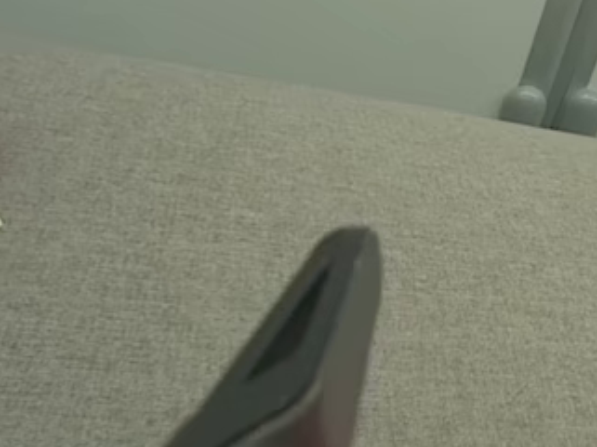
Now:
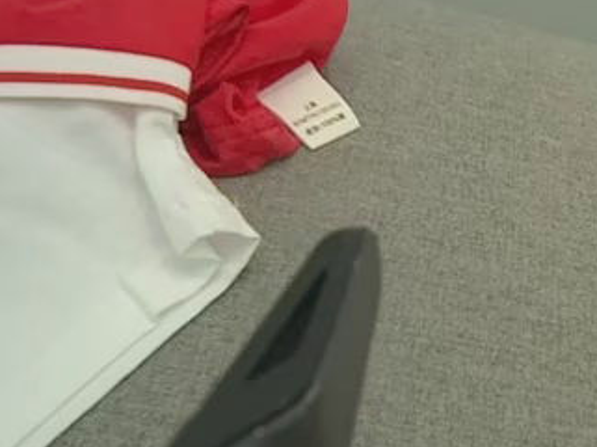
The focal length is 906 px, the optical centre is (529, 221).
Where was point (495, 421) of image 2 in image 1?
out of view
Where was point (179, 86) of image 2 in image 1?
out of view
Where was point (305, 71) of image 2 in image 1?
out of view
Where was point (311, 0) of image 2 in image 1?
out of view
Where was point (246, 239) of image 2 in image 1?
out of view
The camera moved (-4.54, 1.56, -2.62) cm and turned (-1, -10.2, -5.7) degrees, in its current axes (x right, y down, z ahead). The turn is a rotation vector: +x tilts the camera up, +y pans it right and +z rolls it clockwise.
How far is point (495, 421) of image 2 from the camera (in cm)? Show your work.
In image 1: out of view, so can't triangulate
Estimated depth ≈ 23.1 cm
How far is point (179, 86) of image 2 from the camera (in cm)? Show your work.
In image 1: out of view, so can't triangulate
Estimated depth ≈ 24.6 cm
